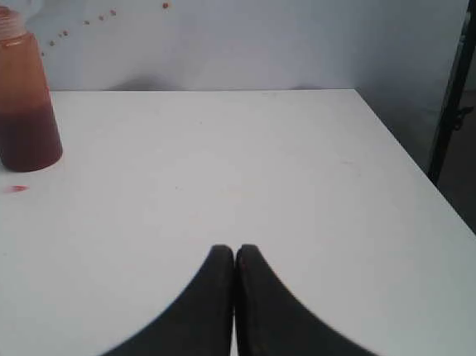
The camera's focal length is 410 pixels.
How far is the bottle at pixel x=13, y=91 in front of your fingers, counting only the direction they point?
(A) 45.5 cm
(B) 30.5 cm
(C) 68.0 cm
B
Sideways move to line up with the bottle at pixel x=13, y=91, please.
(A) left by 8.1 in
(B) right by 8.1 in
A
